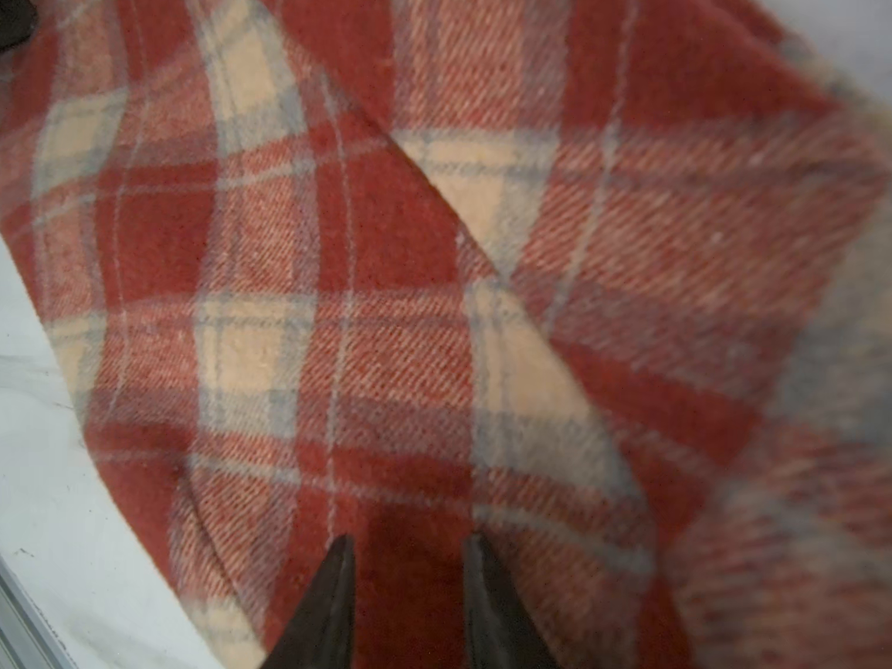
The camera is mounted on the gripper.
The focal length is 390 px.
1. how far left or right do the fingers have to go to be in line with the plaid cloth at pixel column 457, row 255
My estimate is 0.011 meters right.
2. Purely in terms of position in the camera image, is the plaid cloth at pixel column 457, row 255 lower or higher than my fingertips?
The plaid cloth at pixel column 457, row 255 is higher in the camera image.
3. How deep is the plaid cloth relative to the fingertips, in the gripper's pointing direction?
About 0.036 meters along the axis.
